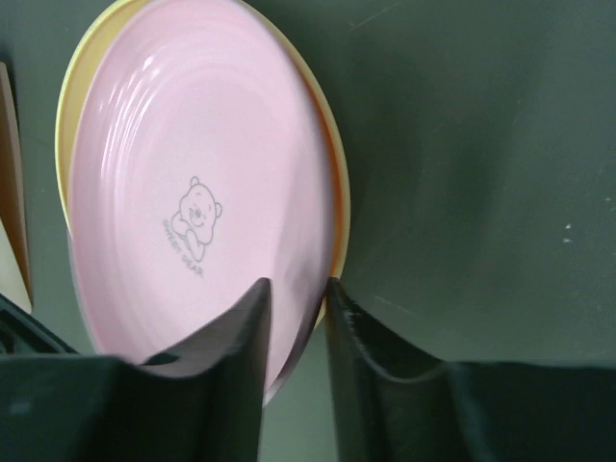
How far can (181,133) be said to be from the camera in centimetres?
19.3

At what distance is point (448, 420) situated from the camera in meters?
0.034

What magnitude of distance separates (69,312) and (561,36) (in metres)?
0.387

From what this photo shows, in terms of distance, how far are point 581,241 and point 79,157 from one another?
25.5cm

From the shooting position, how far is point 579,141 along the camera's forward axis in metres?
0.130

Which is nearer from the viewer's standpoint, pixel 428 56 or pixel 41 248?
pixel 428 56

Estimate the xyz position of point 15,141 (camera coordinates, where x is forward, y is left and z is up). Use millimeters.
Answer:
(308, 241, 76)

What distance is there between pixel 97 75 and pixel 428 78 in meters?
0.168

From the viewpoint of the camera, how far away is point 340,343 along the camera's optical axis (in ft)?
0.301

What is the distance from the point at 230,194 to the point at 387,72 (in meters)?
0.091

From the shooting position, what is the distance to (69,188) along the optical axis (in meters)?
0.226

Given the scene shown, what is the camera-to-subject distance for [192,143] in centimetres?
19.1

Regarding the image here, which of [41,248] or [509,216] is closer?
[509,216]

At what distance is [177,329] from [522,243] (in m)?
0.179

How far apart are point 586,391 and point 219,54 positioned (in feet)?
0.567

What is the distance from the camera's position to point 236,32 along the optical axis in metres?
0.154

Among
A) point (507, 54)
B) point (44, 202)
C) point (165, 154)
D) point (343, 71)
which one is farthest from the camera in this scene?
point (44, 202)

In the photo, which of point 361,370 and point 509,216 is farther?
point 509,216

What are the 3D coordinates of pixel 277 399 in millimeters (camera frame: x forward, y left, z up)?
(231, 19, -102)

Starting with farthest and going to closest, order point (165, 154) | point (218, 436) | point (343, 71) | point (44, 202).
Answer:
point (44, 202) → point (165, 154) → point (343, 71) → point (218, 436)

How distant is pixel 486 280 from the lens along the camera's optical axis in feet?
0.511

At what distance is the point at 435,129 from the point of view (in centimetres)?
15.2

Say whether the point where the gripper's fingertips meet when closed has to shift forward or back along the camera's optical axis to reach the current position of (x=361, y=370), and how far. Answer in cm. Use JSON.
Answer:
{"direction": "back", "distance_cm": 8.3}

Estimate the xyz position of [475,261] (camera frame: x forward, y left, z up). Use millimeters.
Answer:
(156, -70, -11)

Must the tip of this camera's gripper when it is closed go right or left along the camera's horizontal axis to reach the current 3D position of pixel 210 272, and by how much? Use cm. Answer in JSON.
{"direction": "left", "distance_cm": 4.8}

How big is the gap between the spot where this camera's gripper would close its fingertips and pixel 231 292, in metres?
0.060

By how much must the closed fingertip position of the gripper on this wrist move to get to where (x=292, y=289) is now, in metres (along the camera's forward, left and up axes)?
(0.015, 0.003, -0.004)
